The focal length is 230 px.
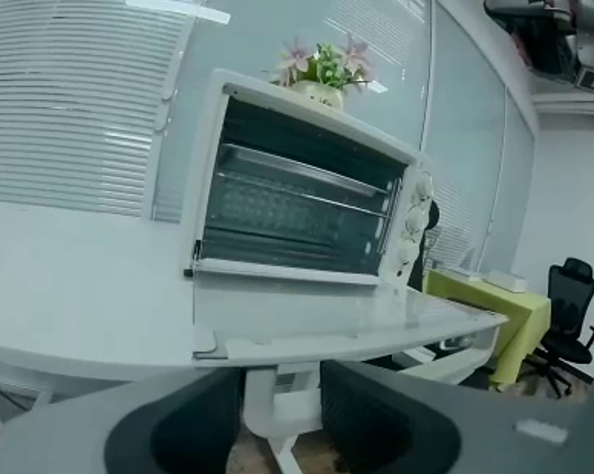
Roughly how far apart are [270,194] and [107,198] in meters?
0.573

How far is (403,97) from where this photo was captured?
954mm

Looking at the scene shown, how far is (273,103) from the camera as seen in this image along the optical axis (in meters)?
0.276

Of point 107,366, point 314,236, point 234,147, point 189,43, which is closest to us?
point 107,366

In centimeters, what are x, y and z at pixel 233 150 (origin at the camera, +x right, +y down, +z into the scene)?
(-8.4, -11.7, 29.4)

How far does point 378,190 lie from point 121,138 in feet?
2.305

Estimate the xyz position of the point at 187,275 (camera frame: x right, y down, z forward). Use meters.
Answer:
(-0.149, 0.053, 0.292)

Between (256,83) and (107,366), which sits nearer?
(107,366)

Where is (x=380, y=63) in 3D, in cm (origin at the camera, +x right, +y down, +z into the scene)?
(37.4, -76.1, 86.6)

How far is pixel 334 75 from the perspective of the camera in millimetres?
340

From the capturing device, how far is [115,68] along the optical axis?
19.03 inches

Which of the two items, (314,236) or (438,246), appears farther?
(438,246)

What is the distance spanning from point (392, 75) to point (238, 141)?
3.276 ft

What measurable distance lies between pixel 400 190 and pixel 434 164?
3.61 inches

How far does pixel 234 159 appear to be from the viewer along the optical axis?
0.298 meters

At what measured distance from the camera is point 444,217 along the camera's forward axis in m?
1.266

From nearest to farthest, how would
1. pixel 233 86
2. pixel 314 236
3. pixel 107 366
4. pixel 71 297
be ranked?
pixel 107 366
pixel 71 297
pixel 233 86
pixel 314 236

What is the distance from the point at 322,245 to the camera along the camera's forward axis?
0.402 meters

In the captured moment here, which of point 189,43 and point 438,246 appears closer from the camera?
point 189,43

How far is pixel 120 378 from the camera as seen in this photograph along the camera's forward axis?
12.2 cm

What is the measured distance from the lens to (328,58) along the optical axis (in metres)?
0.330

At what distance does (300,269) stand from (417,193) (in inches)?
10.11

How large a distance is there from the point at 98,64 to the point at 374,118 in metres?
1.009
